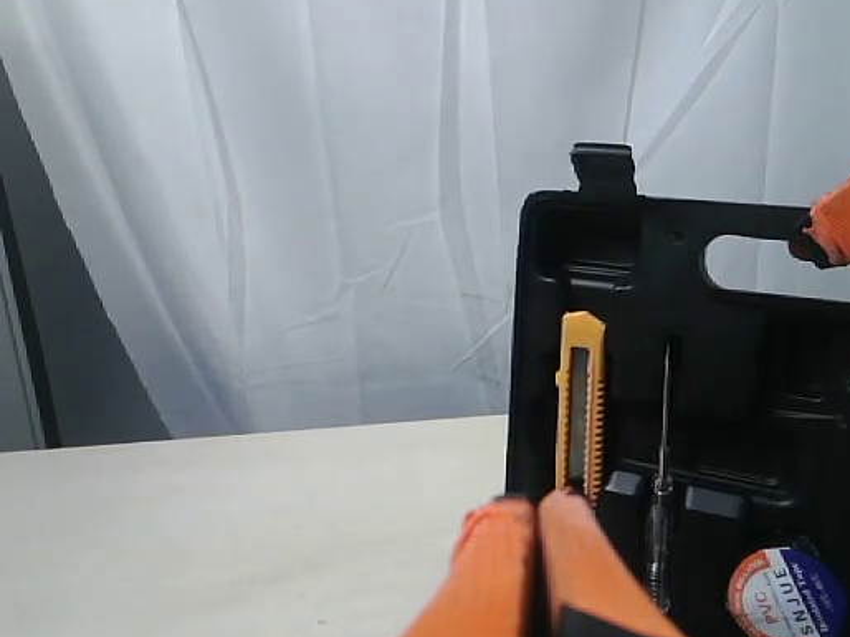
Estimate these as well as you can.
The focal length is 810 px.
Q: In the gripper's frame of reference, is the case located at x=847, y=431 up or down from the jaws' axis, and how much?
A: 65 mm down
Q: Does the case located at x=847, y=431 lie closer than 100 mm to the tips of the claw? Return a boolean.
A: false
